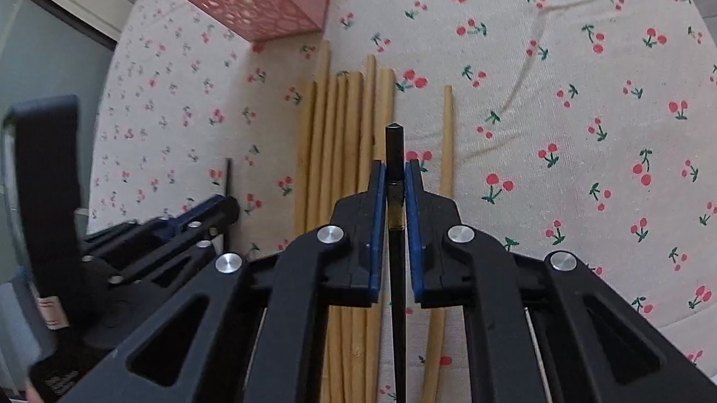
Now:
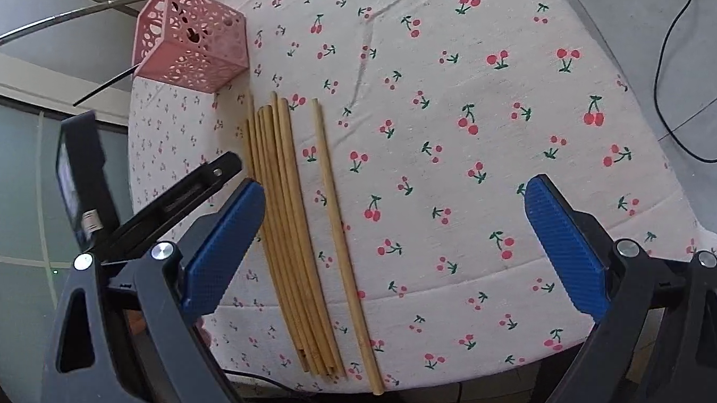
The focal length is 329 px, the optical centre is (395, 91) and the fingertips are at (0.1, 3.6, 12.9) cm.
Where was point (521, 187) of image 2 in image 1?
[673, 251]
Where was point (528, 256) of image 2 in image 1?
[663, 320]
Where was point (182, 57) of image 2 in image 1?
out of view
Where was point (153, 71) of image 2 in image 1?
out of view
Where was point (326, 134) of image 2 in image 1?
[455, 140]
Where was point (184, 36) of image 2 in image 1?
out of view
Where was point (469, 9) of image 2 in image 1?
[656, 45]
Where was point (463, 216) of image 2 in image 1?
[613, 276]
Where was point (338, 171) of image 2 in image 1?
[462, 195]
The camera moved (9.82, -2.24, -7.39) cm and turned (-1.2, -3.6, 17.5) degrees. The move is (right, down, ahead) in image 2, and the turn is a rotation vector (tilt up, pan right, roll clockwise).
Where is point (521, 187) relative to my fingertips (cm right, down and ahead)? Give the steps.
Same point in image 1: (673, 251)
Lens distortion: too large to triangulate
Depth by eye ≈ 17.3 cm
Right of the camera ≈ 7.2 cm
Down from the camera ≈ 5.5 cm
Offset = (right, down, depth) - fingertips = (7.2, 5.5, 17.3) - (0.1, 3.6, 12.9) = (7.1, 1.9, 4.4) cm
If I closed now, would that point be between the fingertips? no
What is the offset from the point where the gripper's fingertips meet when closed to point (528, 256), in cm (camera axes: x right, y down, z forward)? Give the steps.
Same point in image 1: (663, 320)
Lens distortion: too large to triangulate
Depth by eye ≈ 16.1 cm
Right of the camera ≈ 7.6 cm
Down from the camera ≈ 9.5 cm
Offset = (right, down, depth) - fingertips = (7.6, 9.5, 16.1) - (0.1, 3.6, 12.9) = (7.5, 5.9, 3.2) cm
If I closed now, would that point be between the fingertips? no
